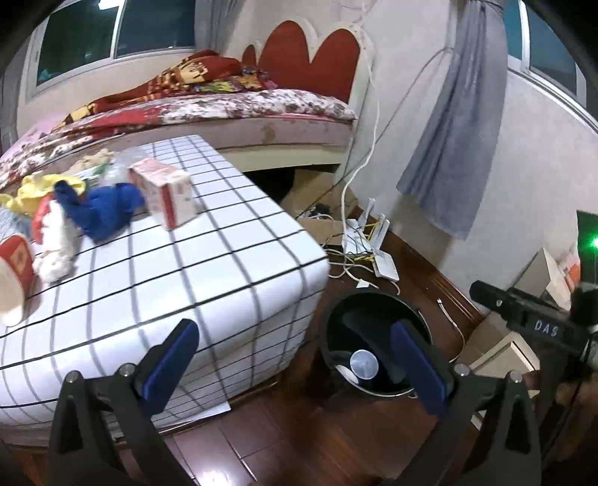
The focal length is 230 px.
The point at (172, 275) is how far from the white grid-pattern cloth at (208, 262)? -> 1.3 inches
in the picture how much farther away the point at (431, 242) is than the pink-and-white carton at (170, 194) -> 24.6 inches
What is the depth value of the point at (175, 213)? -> 7.9 inches
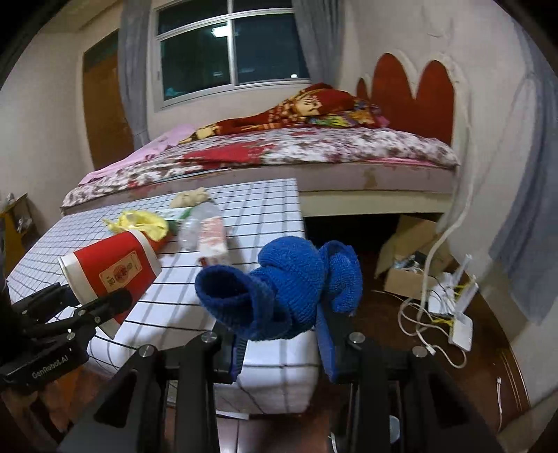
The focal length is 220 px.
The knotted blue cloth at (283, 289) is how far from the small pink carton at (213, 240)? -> 7.5 inches
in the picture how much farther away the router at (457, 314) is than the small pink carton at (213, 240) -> 11.0 inches
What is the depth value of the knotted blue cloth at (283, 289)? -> 4.0 inches
